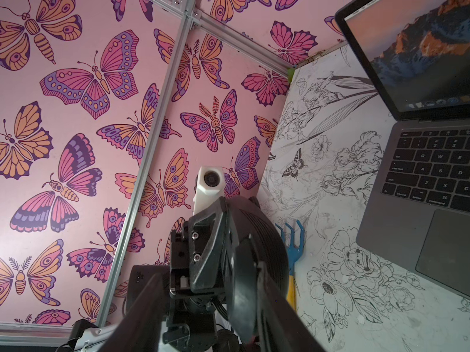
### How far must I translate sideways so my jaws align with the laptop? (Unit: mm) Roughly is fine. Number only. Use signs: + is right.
258

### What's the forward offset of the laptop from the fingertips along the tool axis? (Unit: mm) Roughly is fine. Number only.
220

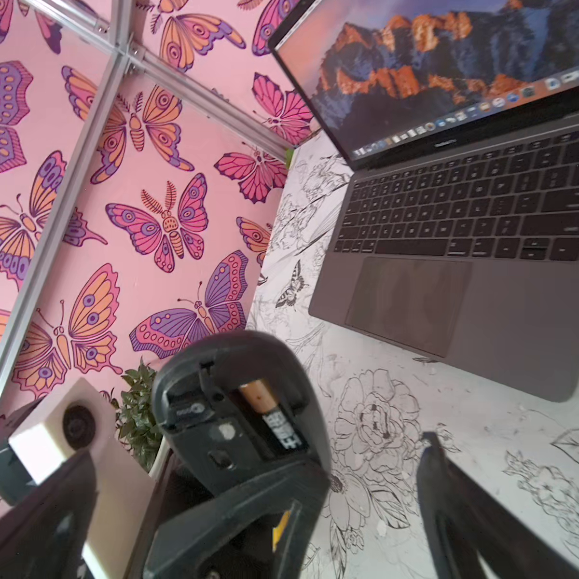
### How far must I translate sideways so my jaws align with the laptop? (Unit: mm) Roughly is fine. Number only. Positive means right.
208

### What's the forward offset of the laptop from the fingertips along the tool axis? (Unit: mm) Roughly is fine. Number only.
280

